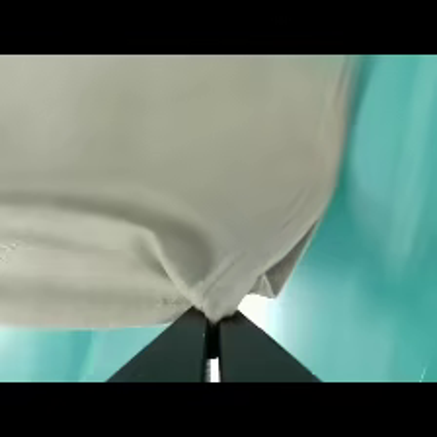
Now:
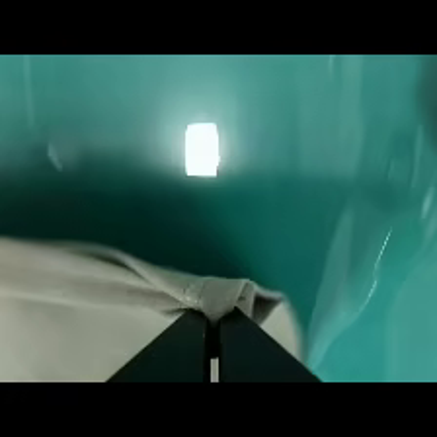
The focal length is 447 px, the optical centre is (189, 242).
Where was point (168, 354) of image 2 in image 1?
on the gripper
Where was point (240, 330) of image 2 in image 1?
on the gripper
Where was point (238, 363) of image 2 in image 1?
on the gripper
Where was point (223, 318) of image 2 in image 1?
on the gripper
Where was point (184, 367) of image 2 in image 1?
on the gripper
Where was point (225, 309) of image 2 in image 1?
on the gripper
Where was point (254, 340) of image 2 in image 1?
on the gripper
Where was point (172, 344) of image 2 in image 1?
on the gripper
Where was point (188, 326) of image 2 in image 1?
on the gripper
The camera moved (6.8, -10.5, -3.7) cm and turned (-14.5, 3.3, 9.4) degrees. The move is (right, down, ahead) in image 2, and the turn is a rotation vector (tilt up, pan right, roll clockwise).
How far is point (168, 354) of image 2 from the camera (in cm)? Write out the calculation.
Match in image 1: it moves with the camera, so can't triangulate
Estimated depth ≈ 11.7 cm
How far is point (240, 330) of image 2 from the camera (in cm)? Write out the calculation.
Match in image 1: it moves with the camera, so can't triangulate
Estimated depth ≈ 13.4 cm
